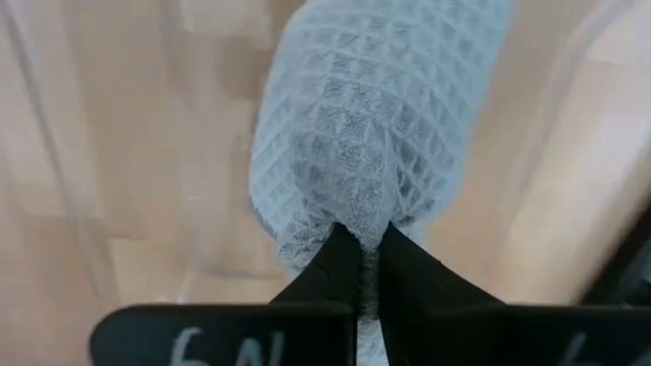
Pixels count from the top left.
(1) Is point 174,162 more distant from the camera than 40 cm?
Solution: No.
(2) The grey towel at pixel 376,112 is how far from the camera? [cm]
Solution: 10.2 cm.
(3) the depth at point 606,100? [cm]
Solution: 20.6 cm.
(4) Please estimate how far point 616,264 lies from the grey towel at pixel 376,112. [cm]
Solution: 28.8 cm.
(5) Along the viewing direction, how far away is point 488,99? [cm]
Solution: 19.9 cm.
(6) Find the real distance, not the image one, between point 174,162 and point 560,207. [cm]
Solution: 27.1 cm.
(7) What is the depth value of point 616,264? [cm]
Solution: 26.6 cm.
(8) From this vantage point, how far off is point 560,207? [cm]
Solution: 24.3 cm.
